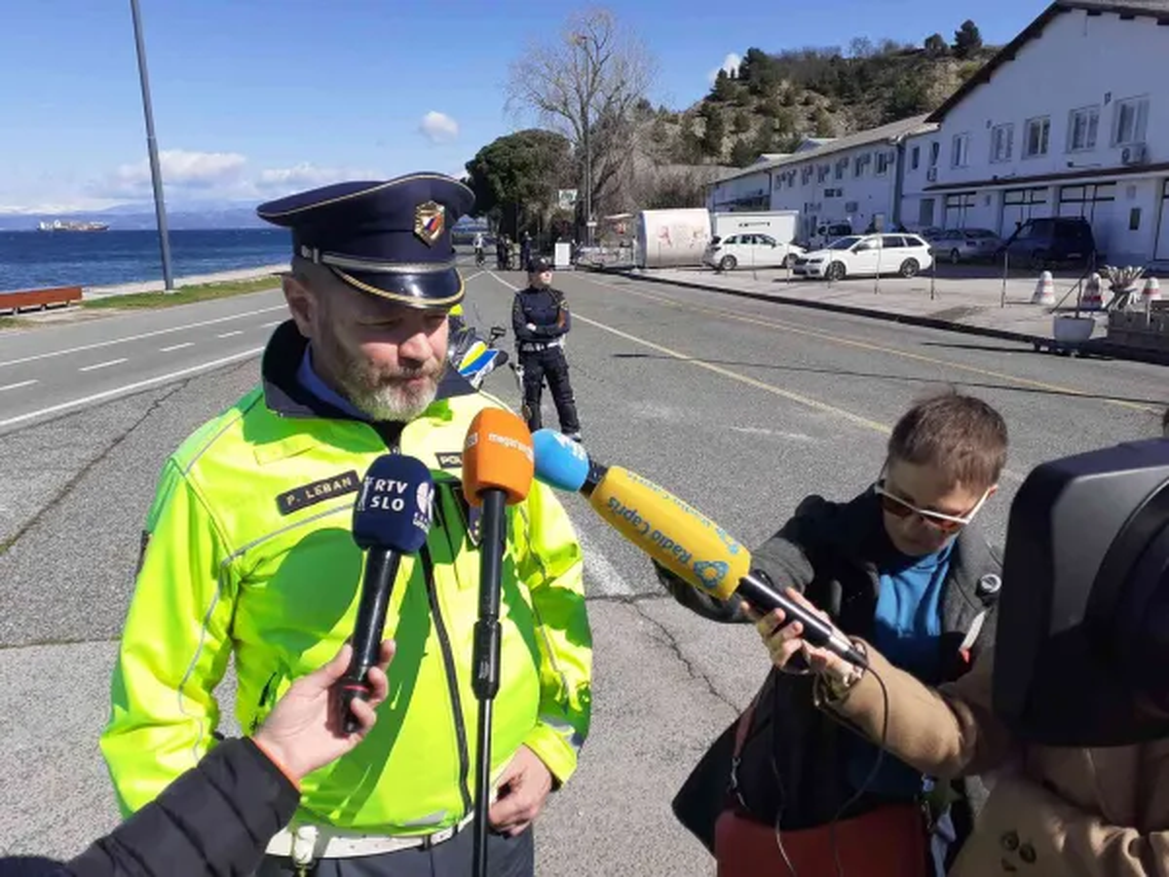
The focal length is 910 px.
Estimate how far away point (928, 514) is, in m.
1.250
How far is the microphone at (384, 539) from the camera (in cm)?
87.3
